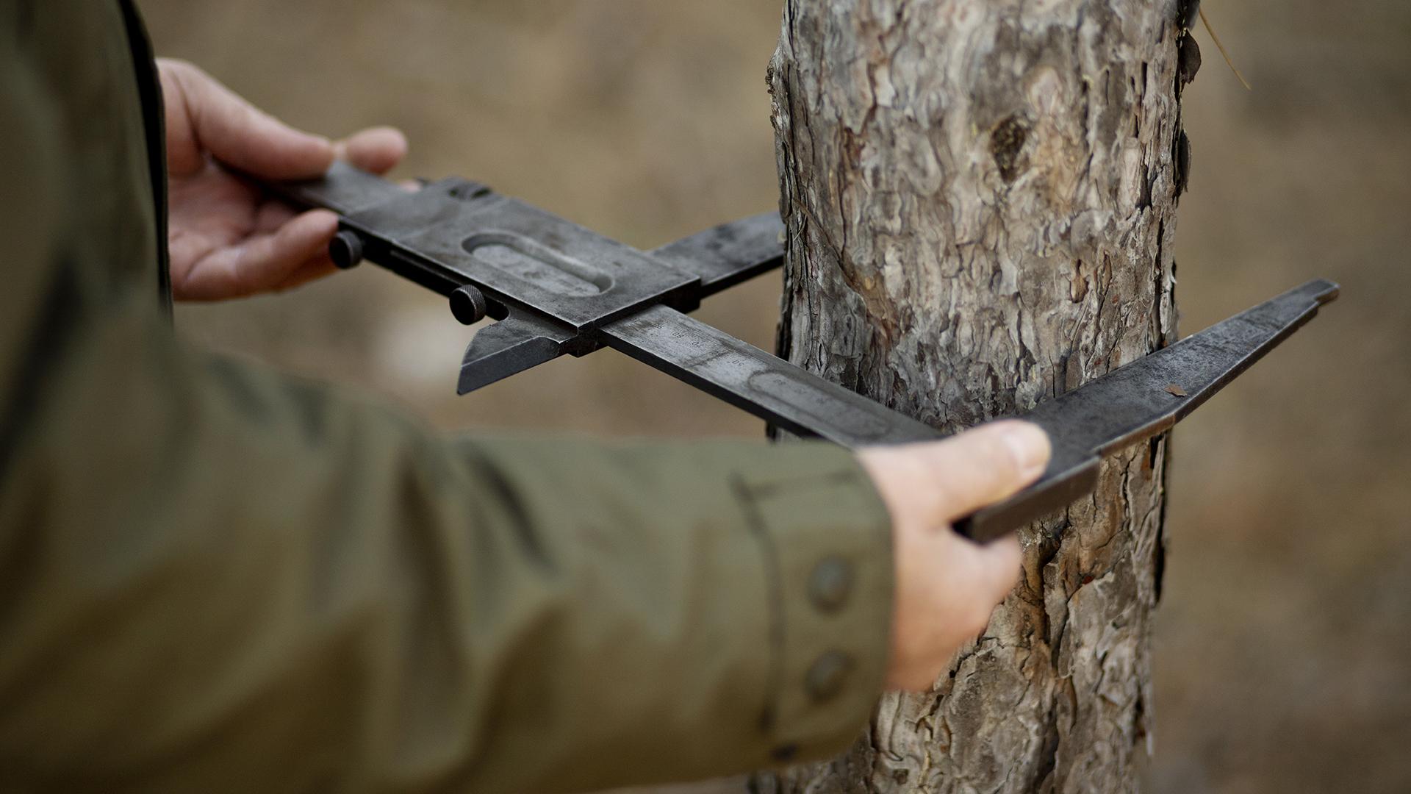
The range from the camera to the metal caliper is 514 mm.
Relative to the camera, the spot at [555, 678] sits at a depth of 362 mm.
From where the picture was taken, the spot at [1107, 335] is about 513 mm away.
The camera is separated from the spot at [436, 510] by 360 mm.
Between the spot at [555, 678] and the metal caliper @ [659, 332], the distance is 174 mm.
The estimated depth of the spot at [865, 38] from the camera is 474 mm.
